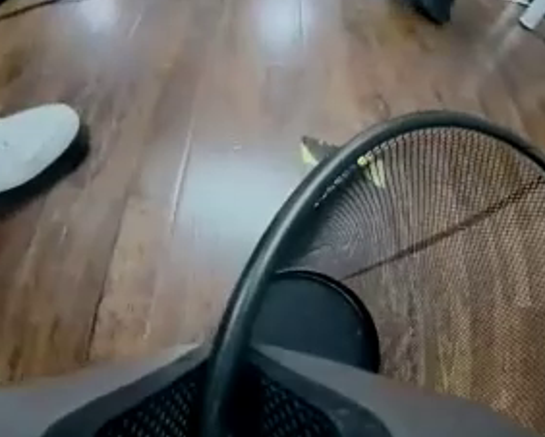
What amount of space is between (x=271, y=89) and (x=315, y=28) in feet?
0.733

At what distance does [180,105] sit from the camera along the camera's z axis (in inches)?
14.34

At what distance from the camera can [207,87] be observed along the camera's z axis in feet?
1.270

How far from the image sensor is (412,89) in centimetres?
48.4

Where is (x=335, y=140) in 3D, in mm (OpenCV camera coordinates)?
(87, -106, 391)

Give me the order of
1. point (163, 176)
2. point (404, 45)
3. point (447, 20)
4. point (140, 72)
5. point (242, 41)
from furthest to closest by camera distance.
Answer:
1. point (447, 20)
2. point (404, 45)
3. point (242, 41)
4. point (140, 72)
5. point (163, 176)

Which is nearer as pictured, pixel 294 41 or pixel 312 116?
pixel 312 116

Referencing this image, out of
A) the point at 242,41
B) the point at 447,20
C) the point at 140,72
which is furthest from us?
the point at 447,20

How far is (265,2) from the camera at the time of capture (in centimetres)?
51.8

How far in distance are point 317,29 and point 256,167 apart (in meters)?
0.358

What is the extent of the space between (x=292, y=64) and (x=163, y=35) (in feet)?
0.741

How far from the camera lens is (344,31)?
523mm

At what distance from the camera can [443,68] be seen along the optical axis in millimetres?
548

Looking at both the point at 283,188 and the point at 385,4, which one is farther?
the point at 385,4

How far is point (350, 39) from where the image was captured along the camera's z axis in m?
0.514

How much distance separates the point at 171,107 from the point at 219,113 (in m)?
0.066

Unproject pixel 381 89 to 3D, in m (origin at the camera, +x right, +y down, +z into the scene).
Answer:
(0.188, -0.215, 0.462)

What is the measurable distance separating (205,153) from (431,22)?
74.1 centimetres

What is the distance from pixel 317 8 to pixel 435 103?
31.5 cm

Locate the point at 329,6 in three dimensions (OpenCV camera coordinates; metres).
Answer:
(0.137, -0.465, 0.561)

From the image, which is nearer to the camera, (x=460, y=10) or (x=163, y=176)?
(x=163, y=176)

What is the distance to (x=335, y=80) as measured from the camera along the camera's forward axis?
1.468 feet

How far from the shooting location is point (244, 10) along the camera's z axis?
0.492 m
